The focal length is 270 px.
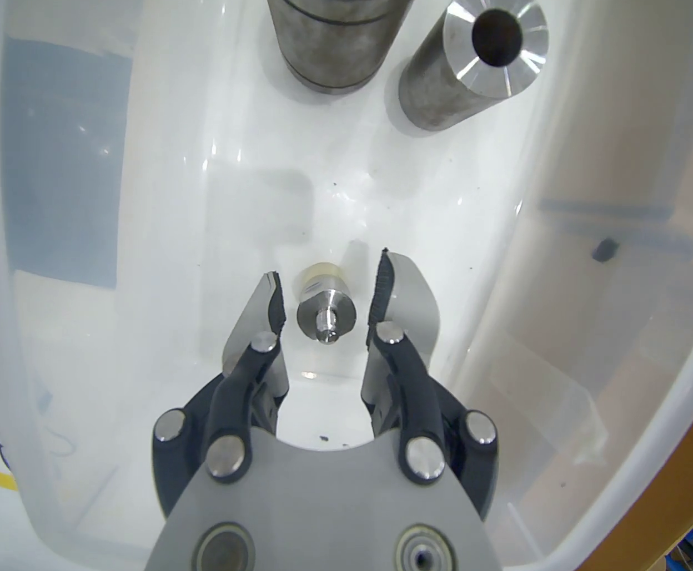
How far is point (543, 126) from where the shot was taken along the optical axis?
0.449 ft

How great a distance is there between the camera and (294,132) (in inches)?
5.10

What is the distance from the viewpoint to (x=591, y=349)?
0.349 feet

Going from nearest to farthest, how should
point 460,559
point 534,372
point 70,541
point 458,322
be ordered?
1. point 460,559
2. point 534,372
3. point 458,322
4. point 70,541

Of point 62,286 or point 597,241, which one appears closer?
point 597,241

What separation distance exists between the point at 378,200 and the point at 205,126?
0.095m

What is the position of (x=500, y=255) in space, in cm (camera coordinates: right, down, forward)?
(9.2, -1.8, 16.0)

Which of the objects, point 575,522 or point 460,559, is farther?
point 575,522

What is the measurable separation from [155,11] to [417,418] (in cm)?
19.5

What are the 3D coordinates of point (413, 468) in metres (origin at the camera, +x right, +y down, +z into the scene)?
(0.014, 0.038, 0.055)

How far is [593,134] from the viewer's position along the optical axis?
115mm

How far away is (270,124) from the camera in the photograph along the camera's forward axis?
127mm

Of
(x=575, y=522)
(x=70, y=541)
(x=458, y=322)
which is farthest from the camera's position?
(x=70, y=541)

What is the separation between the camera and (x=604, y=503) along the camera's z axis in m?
0.092

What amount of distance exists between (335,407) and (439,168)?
16.5 centimetres

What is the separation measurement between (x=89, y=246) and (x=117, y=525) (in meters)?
0.279

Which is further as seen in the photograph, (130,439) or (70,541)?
(70,541)

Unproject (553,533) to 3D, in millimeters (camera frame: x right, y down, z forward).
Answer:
(89, 107, 108)

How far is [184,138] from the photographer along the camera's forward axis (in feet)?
0.412

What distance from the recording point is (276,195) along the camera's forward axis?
139 millimetres

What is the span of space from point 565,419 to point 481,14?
0.517 ft

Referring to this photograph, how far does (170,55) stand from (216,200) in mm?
70

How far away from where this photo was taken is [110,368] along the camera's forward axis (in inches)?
6.60
